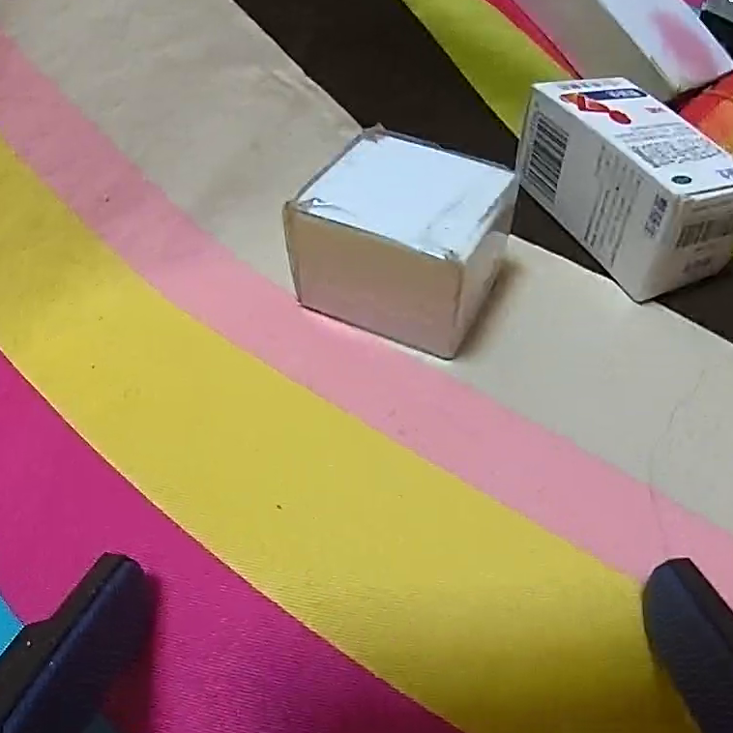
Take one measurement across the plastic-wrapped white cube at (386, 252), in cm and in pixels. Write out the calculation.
True size ≈ 5.1 cm
Edges: (361, 327), (424, 142)
Size in the image = √((424 − 361)² + (327 − 142)²) = 195 px
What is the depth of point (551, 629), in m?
0.109
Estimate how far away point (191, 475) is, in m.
0.128
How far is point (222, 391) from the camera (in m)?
0.141
